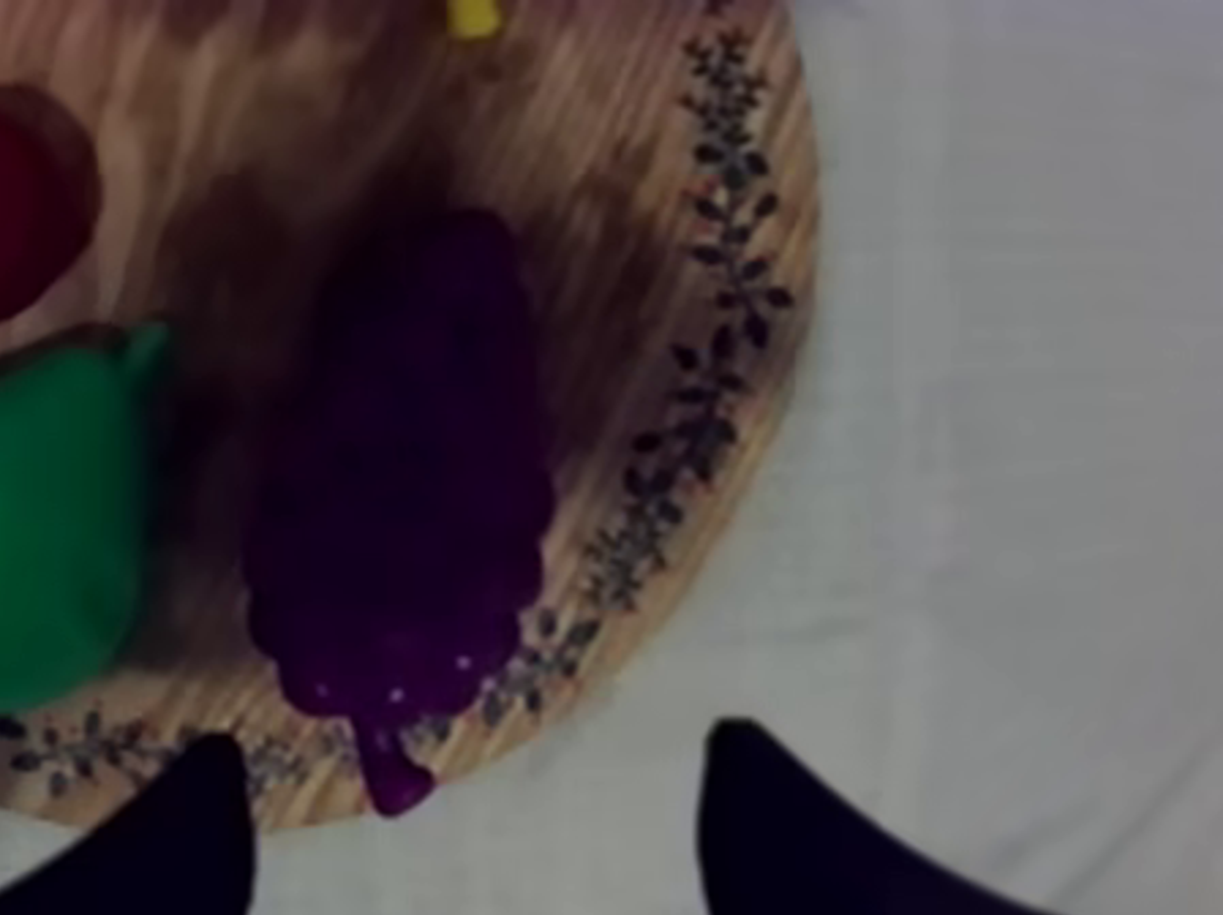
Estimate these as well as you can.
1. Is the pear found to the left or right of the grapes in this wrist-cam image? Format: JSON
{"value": "left"}
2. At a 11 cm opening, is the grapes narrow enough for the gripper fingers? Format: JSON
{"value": true}
